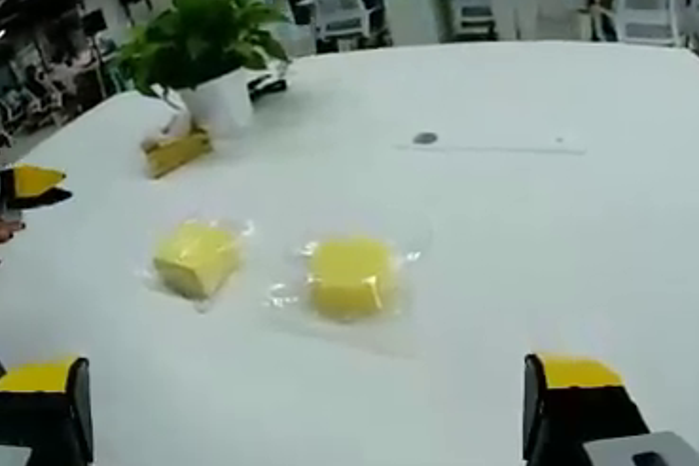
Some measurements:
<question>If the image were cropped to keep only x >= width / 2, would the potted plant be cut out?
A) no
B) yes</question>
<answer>B) yes</answer>
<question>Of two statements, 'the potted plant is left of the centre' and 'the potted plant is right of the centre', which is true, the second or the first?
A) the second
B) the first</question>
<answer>B) the first</answer>
